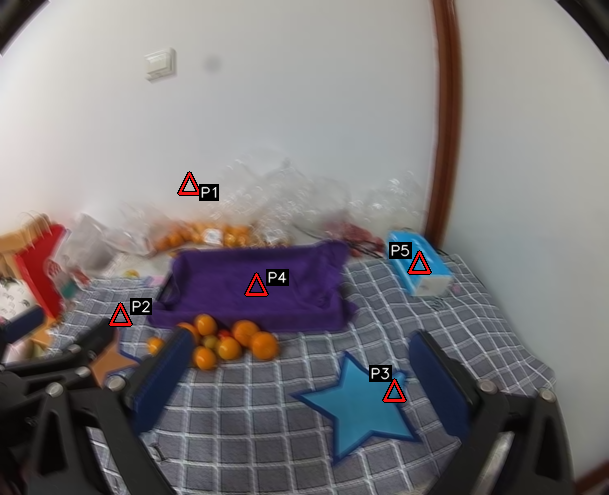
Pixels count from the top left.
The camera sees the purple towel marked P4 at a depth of 49.3 centimeters.
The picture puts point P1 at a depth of 64.5 centimeters.
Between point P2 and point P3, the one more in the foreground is point P3.
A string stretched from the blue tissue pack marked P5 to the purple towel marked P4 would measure 32.5 centimeters.
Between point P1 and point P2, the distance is 40.6 centimeters.
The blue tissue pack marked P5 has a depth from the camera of 45.0 centimeters.
